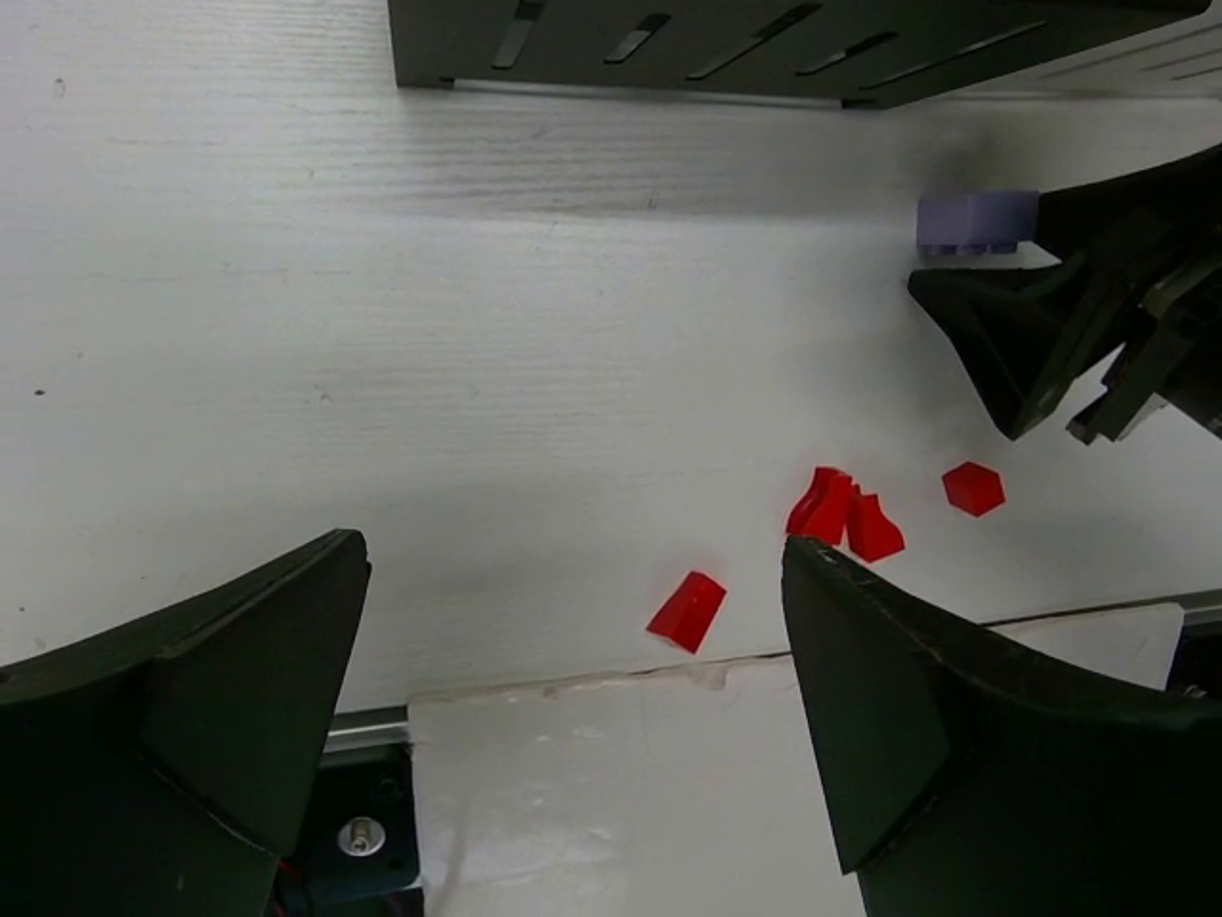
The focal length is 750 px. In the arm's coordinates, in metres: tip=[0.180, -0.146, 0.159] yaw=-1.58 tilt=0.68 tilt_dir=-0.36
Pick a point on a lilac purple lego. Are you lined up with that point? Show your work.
Lilac purple lego: pixel (990, 220)
Going straight down, the gripper lands at: (481, 413)
Gap right in the image ~ 0.201 m
Gap up in the image ~ 0.073 m
Image right, in the arm's axes = (cos(yaw), sin(yaw)) = (cos(-1.58), sin(-1.58)) = (-0.009, -1.000)
Image up, in the arm's axes = (-sin(yaw), cos(yaw)) = (1.000, -0.009)
Move = gap right * image right + gap up * image up = 0.201 * (-0.009, -1.000) + 0.073 * (1.000, -0.009) = (0.071, -0.202) m
Target = tip + move = (0.180, -0.146) + (0.071, -0.202) = (0.251, -0.348) m
Distance to move = sqrt(0.071**2 + (-0.202)**2) = 0.214 m
Lined up (within 0.02 m)? 0.214 >= 0.02, so no
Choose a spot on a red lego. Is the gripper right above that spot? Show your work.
Red lego: pixel (974, 486)
Going straight down, the gripper lands at: (481, 413)
Gap right in the image ~ 0.216 m
Gap up in the image ~ -0.040 m
Image right, in the arm's axes = (cos(yaw), sin(yaw)) = (cos(-1.58), sin(-1.58)) = (-0.009, -1.000)
Image up, in the arm's axes = (-sin(yaw), cos(yaw)) = (1.000, -0.009)
Move = gap right * image right + gap up * image up = 0.216 * (-0.009, -1.000) + (-0.040) * (1.000, -0.009) = (-0.042, -0.216) m
Target = tip + move = (0.180, -0.146) + (-0.042, -0.216) = (0.138, -0.362) m
Distance to move = sqrt((-0.042)**2 + (-0.216)**2) = 0.220 m
Lined up (within 0.02 m)? 0.220 >= 0.02, so no
